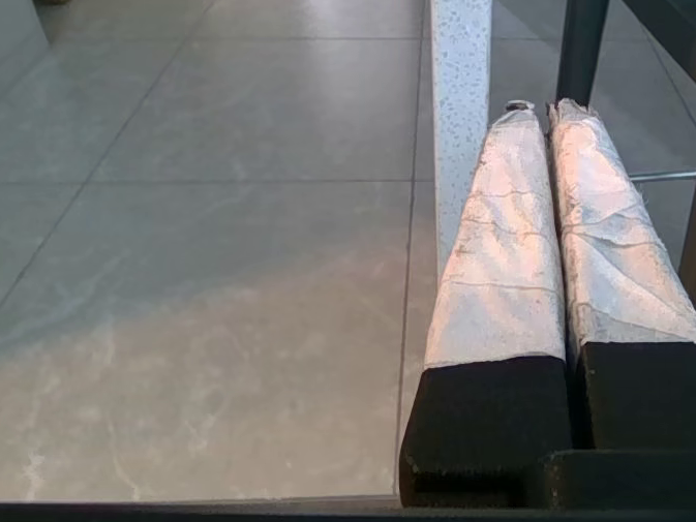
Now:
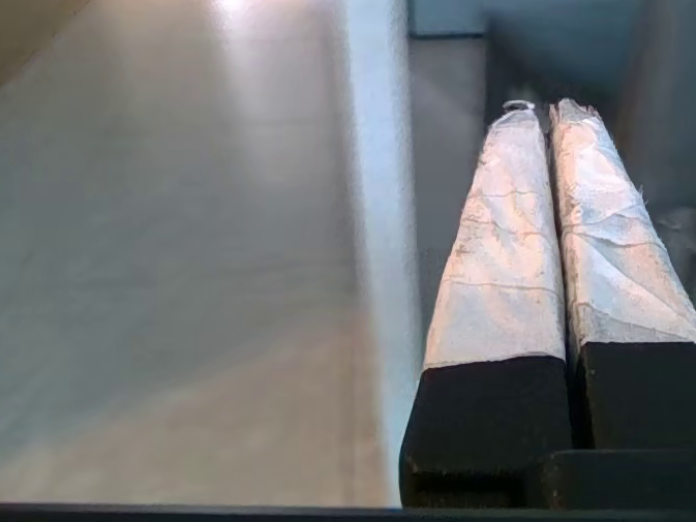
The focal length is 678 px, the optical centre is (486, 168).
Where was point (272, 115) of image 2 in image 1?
[346, 31]
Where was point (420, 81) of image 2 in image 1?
[500, 7]
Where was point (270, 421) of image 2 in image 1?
[327, 327]
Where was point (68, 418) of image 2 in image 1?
[136, 305]
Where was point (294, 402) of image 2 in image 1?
[351, 312]
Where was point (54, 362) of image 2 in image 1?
[125, 251]
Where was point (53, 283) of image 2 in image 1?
[127, 178]
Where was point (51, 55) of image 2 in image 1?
out of view
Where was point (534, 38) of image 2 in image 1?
out of view
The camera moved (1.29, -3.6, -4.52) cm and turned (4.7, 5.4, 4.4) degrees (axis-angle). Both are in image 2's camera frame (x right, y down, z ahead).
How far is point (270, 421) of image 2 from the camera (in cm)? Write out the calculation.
In image 1: (327, 327)
Lens distortion: small
Corrected for the turn = (327, 327) rotated by (-4.7, -5.4, -4.4) degrees = (269, 407)
Disparity in y = 407 - 421 = -14 px
Pixels from centre = 407 - 168 = 239 px
Depth = (focal length * move down - pixels from centre * move ahead) / disparity = (678 * (-3.6) - 239 * (-4.52)) / (-14) = (-2440.8 - (-1080.28)) / (-14) = -1360.52 / (-14) = 97.2 cm
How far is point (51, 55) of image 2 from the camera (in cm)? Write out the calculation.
In image 1: out of view, so can't triangulate
Estimated depth ≈ 211.4 cm
